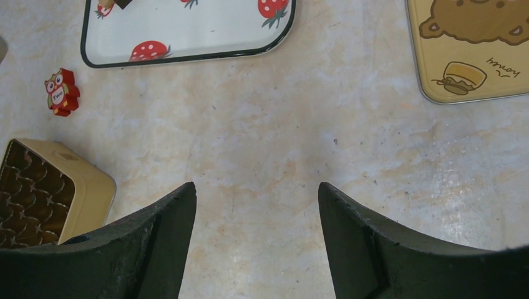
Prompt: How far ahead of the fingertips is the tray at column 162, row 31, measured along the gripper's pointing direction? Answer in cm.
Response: 29.8 centimetres.

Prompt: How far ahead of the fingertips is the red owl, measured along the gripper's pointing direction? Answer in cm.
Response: 27.3 centimetres.

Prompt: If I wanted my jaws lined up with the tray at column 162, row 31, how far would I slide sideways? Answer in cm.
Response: 14.1 centimetres to the left.

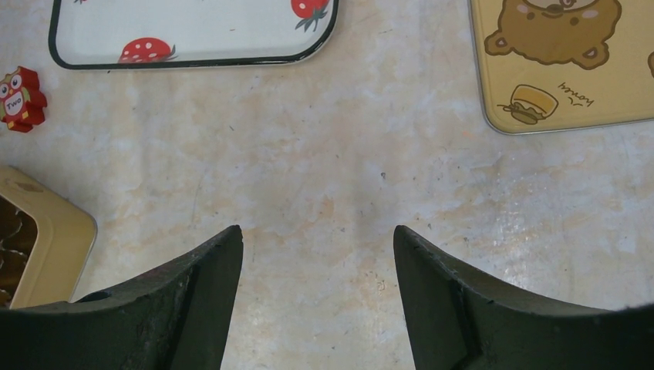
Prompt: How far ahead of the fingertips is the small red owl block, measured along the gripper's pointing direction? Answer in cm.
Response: 25.1 centimetres.

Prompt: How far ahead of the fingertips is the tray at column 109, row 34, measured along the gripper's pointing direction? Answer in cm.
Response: 30.4 centimetres.

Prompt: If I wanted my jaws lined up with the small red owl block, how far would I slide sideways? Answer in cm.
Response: 35.7 centimetres to the left.

